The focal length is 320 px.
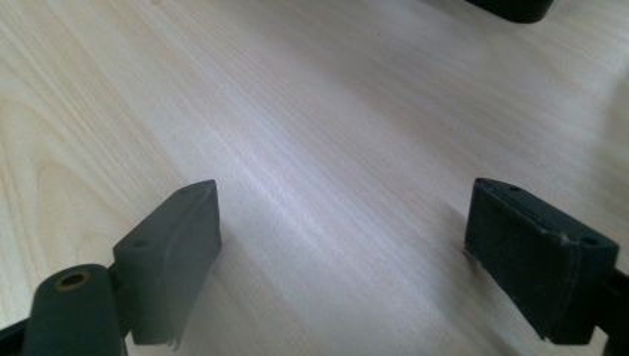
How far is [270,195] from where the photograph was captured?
0.11 m

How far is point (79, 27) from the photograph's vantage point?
6.18 inches

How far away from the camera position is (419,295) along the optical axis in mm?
95

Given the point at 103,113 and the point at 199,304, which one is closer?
the point at 199,304

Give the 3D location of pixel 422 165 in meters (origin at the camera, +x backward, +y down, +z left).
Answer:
(-0.116, -0.004, -0.039)

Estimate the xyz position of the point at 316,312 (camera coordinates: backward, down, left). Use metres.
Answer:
(-0.094, 0.039, -0.001)

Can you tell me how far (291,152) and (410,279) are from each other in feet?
0.20

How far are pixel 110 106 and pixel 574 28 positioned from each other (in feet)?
0.69

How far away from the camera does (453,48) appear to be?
5.68 inches

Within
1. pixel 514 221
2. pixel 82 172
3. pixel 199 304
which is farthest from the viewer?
pixel 82 172

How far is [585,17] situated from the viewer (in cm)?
15.2

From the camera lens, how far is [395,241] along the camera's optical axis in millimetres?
103

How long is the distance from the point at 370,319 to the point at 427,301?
18mm

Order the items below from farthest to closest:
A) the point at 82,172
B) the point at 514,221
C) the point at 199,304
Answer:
the point at 82,172
the point at 199,304
the point at 514,221

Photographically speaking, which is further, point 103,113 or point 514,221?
point 103,113

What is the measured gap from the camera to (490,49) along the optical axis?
0.14 metres

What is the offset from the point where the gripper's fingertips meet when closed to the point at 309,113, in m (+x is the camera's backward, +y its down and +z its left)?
(-0.016, -0.032, 0.011)

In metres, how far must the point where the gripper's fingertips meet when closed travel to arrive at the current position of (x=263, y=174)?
0.03

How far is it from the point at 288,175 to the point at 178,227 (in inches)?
2.12

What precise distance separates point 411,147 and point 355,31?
0.220 feet

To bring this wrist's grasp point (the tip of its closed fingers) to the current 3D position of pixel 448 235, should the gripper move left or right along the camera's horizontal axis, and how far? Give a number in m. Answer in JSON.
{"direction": "right", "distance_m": 0.035}

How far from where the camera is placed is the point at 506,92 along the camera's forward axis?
13.1 cm

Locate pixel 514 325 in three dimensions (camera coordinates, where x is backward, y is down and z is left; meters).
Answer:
(-0.091, 0.042, -0.057)

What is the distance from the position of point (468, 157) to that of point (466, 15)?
82mm

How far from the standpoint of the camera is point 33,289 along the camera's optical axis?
3.85 inches

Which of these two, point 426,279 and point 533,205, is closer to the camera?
point 533,205

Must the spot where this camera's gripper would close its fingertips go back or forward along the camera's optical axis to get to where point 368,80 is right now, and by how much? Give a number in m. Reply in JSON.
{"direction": "forward", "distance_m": 0.023}
